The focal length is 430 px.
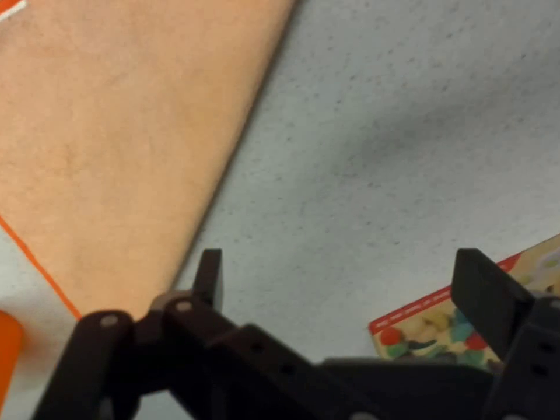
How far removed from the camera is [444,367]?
0.097 meters

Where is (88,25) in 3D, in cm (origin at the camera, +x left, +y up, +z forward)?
(9.9, 9.5, 21.6)

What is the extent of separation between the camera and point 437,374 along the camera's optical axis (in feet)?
0.310

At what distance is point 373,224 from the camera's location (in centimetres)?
30.0

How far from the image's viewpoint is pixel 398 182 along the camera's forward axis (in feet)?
0.932

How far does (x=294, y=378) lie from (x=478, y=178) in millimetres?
246

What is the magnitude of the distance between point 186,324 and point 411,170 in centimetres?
21.1

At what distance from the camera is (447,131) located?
10.56 inches

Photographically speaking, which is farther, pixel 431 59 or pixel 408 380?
pixel 431 59

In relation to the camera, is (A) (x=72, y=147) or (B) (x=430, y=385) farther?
(A) (x=72, y=147)

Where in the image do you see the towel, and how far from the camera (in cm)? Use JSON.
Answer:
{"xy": [93, 128], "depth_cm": 24.4}

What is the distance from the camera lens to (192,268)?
12.02 inches

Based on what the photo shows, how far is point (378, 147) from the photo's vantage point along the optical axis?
269 mm

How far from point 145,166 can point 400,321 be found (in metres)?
0.222

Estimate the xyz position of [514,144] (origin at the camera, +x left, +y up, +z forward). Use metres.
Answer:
(-0.146, 0.041, 0.277)

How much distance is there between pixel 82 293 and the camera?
1.011ft

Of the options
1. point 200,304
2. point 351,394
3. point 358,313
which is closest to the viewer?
point 351,394

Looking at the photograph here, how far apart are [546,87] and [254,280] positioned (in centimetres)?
22.0
